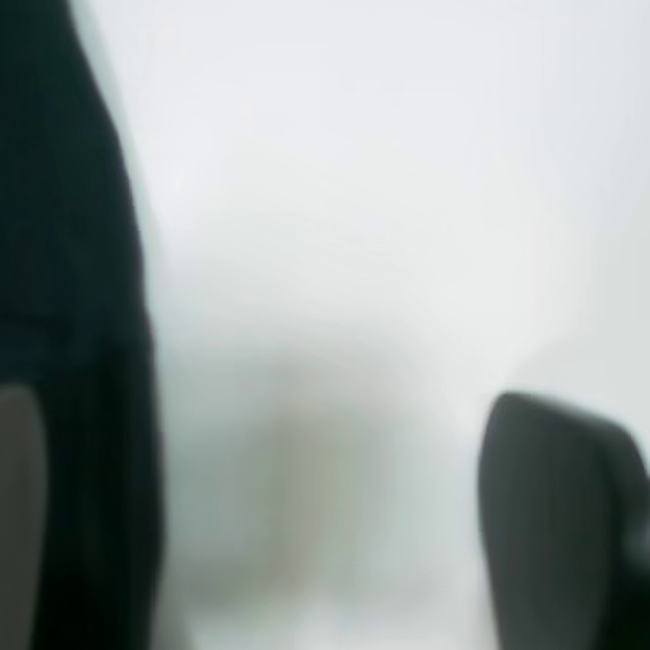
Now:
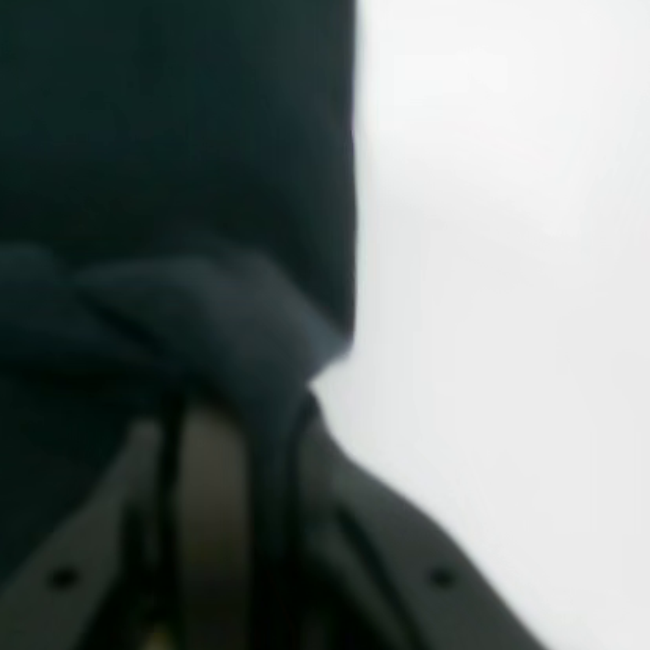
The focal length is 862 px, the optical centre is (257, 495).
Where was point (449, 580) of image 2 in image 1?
on the gripper
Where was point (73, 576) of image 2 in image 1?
on the gripper
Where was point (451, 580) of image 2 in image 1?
on the gripper
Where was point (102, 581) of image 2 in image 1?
on the gripper
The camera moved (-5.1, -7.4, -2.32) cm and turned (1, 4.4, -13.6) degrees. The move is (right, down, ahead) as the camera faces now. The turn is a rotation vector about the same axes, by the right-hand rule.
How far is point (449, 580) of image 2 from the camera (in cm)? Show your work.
Same point in image 1: it moves with the camera, so can't triangulate
Depth by eye ≈ 8.4 cm
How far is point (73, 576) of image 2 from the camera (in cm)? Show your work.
Same point in image 1: it moves with the camera, so can't triangulate
Depth by eye ≈ 8.6 cm
